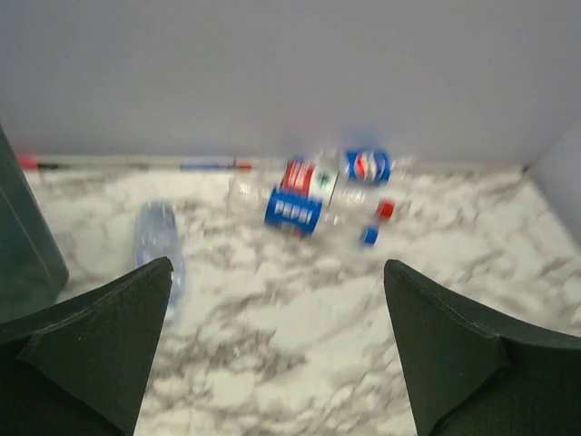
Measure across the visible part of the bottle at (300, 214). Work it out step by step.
Actual size ≈ 24.8 cm
Edge pixels: (230, 190), (376, 240)
Size in the image = √((376 − 230)² + (240 − 190)²) = 154 px
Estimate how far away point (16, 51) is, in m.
0.43
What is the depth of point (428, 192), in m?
0.67
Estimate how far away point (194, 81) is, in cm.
49.6
